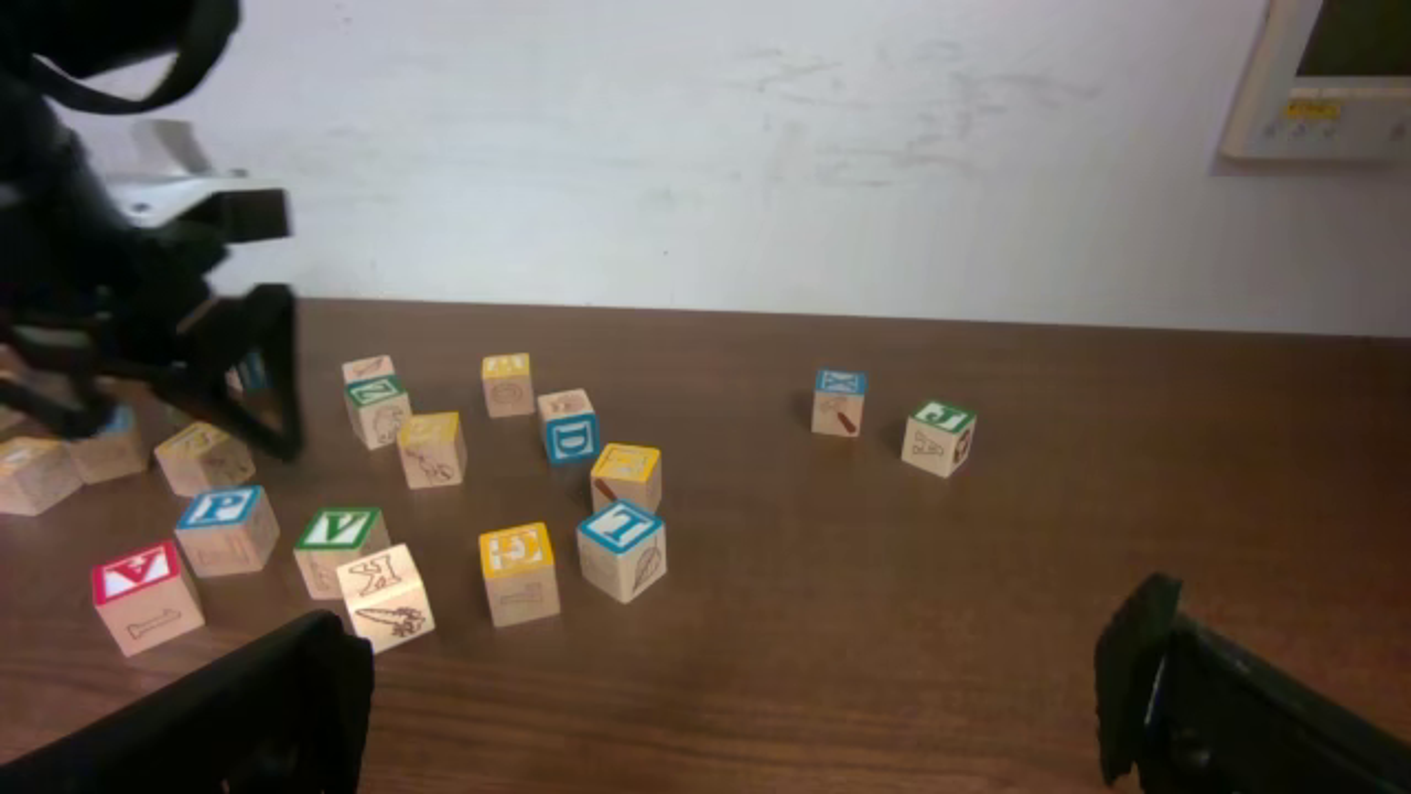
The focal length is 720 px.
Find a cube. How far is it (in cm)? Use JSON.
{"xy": [625, 532], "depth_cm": 32.8}
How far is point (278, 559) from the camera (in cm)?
35.9
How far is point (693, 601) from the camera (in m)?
0.332
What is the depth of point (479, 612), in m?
0.326
